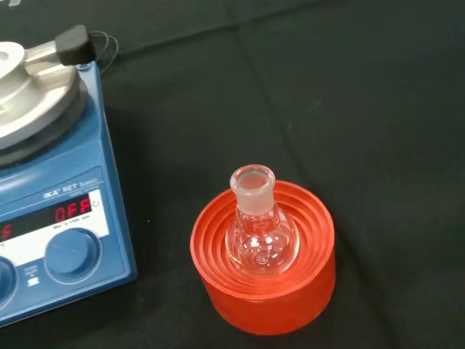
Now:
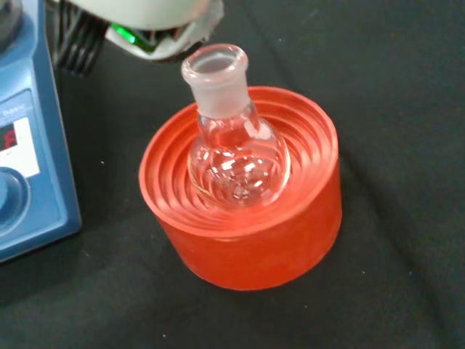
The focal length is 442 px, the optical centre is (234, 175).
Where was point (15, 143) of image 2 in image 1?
[90, 209]
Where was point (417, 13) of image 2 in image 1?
[401, 112]
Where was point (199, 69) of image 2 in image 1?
[241, 182]
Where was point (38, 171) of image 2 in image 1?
[108, 233]
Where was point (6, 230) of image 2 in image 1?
[84, 278]
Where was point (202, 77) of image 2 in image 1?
[244, 190]
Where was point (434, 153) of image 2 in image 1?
[405, 235]
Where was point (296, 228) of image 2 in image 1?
[303, 294]
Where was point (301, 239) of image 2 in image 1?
[306, 301]
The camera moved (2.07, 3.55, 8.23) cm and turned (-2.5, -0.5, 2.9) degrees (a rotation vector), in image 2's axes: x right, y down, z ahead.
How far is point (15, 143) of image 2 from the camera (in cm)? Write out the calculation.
In image 1: (90, 209)
Lens distortion: small
Corrected for the turn = (90, 209) rotated by (2.5, 0.5, -2.9) degrees = (96, 197)
Parallax in x = 96 - 15 = 81 px
Pixels from centre = 96 - 234 = -138 px
Depth = (focal length * move right - pixels from centre * move ahead) / parallax = (442 * 2.07 - (-138) * 8.23) / 81 = (914.94 - (-1135.74)) / 81 = 2050.68 / 81 = 25.3 cm
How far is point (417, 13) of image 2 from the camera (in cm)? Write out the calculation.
In image 1: (401, 112)
Lens distortion: small
Corrected for the turn = (401, 112) rotated by (2.5, 0.5, -2.9) degrees = (403, 83)
Parallax in y = 83 - 13 = 70 px
Pixels from centre = 83 - 175 = -92 px
Depth = (focal length * move down - pixels from centre * move ahead) / parallax = (442 * 3.55 - (-92) * 8.23) / 70 = (1569.1 - (-757.16)) / 70 = 2326.26 / 70 = 33.2 cm
